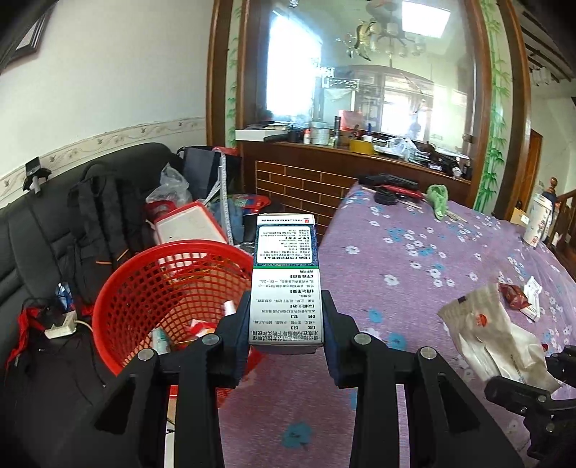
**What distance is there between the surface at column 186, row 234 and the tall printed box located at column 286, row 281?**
Best guess: 72.5 cm.

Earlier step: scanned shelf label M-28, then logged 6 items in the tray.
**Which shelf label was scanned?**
The scanned shelf label was M-28.

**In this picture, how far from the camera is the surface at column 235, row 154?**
Somewhere near 113.9 cm.

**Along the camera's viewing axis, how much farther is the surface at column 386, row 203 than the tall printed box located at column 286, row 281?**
The surface at column 386, row 203 is farther by 44.9 cm.

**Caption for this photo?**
Gripper holding a printed box indoors

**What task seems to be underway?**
The gripper seems to be moving a printed box, perhaps to or from the red basket.

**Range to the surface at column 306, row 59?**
93.5 cm or so.

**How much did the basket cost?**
I can't tell the basket's price from the photo.

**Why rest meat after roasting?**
Resting helps the meat keep more of its juices when it's sliced.

